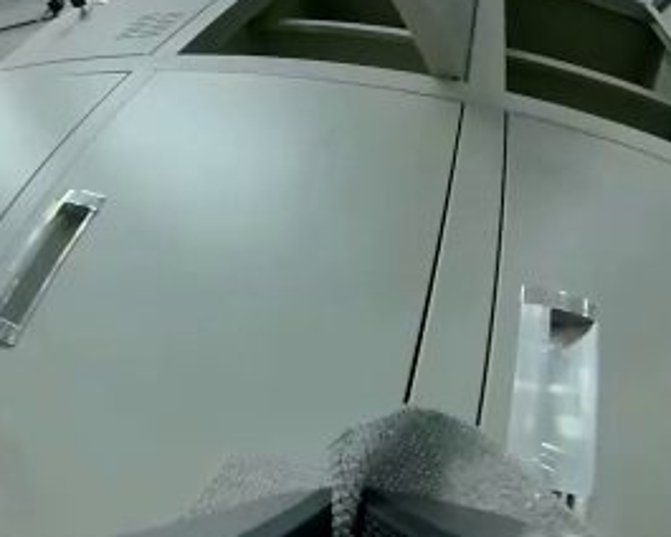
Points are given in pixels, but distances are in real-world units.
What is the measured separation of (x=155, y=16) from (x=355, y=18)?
14.30 inches

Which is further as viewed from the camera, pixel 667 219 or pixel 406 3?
pixel 406 3

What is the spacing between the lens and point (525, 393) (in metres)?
0.149

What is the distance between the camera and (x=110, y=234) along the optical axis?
0.684 ft

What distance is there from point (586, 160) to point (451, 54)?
0.127 meters

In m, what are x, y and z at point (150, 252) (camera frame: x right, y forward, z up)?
(-0.101, 0.200, 0.010)

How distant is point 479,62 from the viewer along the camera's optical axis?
0.295 metres

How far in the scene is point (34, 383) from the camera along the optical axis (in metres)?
0.161

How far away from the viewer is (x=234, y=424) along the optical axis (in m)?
0.149

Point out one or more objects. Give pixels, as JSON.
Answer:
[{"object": "grey mesh cloth", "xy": [396, 459]}]

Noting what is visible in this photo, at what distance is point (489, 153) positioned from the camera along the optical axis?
23.1 centimetres

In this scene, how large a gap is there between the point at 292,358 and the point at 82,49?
17.45 inches

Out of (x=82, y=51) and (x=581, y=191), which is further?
(x=82, y=51)

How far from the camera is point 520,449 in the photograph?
0.137 meters

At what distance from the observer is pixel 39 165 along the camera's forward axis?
253mm

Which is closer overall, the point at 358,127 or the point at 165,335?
the point at 165,335

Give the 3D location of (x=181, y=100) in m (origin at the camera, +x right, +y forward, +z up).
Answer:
(-0.120, 0.279, 0.132)

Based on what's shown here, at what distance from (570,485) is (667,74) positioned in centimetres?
64.6
